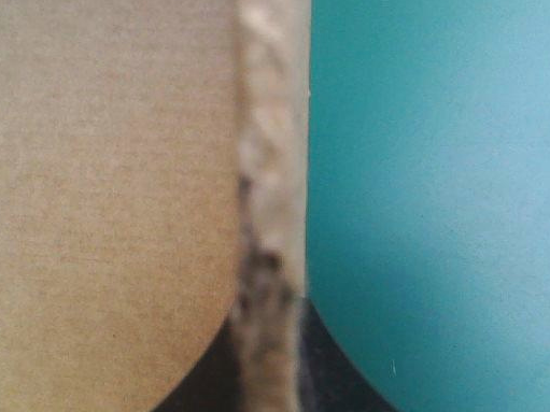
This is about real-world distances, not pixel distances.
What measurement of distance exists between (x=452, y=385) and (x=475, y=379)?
0.013 meters

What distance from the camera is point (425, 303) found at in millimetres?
333

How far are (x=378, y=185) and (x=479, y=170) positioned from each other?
0.064 meters

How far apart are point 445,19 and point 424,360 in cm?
23.3

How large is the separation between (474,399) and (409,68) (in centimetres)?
22.0

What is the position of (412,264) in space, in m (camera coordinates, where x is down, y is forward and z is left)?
(0.037, 0.342, -0.088)

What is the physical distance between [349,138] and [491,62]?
10.5 cm

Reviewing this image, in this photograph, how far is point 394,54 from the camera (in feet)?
1.262

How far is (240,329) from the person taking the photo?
0.332 feet

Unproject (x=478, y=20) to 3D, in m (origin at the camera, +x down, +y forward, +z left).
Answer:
(-0.128, 0.369, -0.140)

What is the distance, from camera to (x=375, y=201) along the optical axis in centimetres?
36.2

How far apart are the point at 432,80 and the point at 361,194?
9.3 cm

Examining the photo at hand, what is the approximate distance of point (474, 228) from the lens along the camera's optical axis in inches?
13.19

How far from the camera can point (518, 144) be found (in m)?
0.338

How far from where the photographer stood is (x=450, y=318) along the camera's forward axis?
0.326 metres

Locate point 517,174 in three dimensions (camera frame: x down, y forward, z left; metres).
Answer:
(-0.019, 0.334, -0.150)

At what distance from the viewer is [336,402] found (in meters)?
0.079

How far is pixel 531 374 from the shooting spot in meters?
0.303
